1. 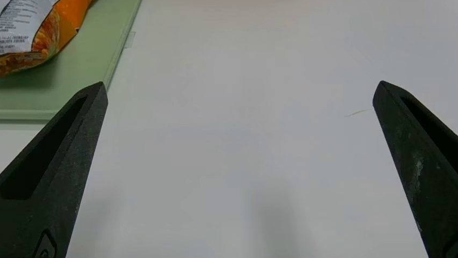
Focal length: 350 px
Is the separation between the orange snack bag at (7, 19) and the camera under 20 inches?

Yes

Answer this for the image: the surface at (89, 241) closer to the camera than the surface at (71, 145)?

No

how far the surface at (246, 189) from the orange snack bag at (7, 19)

8.6 inches

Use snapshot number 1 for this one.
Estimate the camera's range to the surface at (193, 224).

8.0 inches

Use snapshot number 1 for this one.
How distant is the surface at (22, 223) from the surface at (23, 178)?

0.7 inches

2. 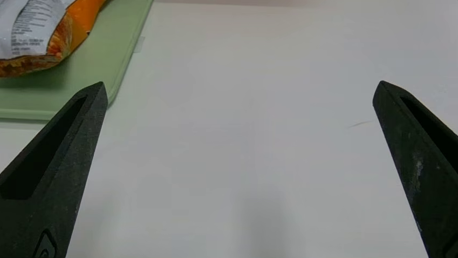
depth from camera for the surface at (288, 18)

16.0 inches

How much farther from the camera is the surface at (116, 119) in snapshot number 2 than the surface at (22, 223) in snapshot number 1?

8.2 inches

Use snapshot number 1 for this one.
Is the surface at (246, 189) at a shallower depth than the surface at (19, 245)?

No

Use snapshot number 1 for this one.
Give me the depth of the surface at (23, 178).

3.1 inches

